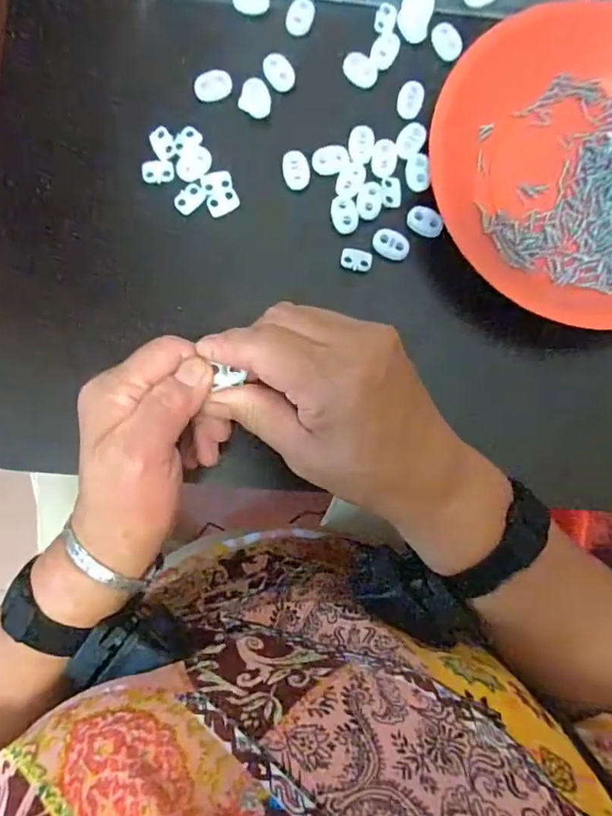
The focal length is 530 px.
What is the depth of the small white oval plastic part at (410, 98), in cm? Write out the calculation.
Endpoints: (414, 80), (405, 120)
Actual size ≈ 2.5 cm
Size in pixels = √((414 − 405)² + (120 − 80)²) = 41 px
Distance = focal length × actual size / size in pixels = 530 × 2.5 / 41 = 32.3 cm
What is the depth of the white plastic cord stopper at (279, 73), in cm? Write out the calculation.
Endpoints: (279, 53), (279, 92)
Actual size ≈ 2.4 cm
Size in pixels = 92 − 53 = 39 px
Distance = focal length × actual size / size in pixels = 530 × 2.4 / 39 = 32.6 cm
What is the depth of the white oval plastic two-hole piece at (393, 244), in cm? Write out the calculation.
Endpoints: (371, 244), (409, 244)
Actual size ≈ 2.3 cm
Size in pixels = 409 − 371 = 38 px
Distance = focal length × actual size / size in pixels = 530 × 2.3 / 38 = 32.1 cm
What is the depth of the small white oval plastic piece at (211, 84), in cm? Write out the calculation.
Endpoints: (193, 86), (233, 86)
Actual size ≈ 2.4 cm
Size in pixels = 233 − 193 = 40 px
Distance = focal length × actual size / size in pixels = 530 × 2.4 / 40 = 31.8 cm
